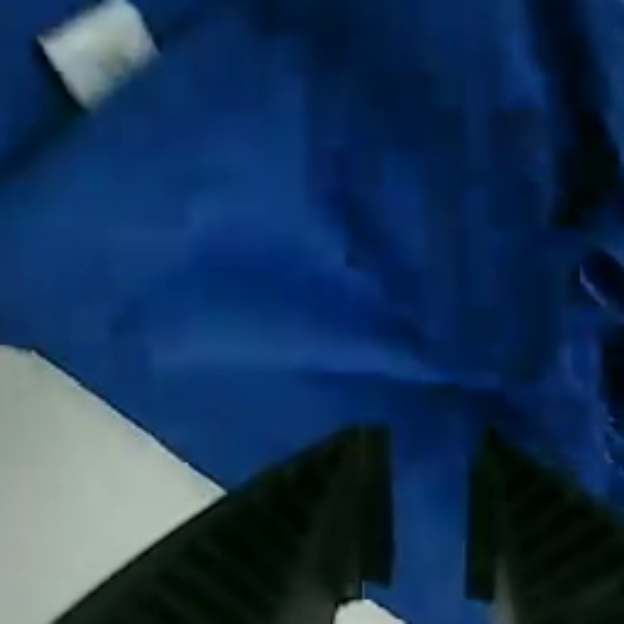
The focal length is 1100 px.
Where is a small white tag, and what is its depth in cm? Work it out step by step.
Pixel: (99, 50)
Edge pixels: (60, 76), (145, 23)
Size in pixels = √((145 − 60)² + (76 − 23)²) = 100 px
True size ≈ 1.8 cm
Distance from the camera = focal length × true size / size in pixels = 1100 × 1.8 / 100 = 19.8 cm
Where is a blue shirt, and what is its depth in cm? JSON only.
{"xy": [304, 160], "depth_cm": 20.3}
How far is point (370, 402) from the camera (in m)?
0.21
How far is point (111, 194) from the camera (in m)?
0.20
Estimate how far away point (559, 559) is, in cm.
10.8
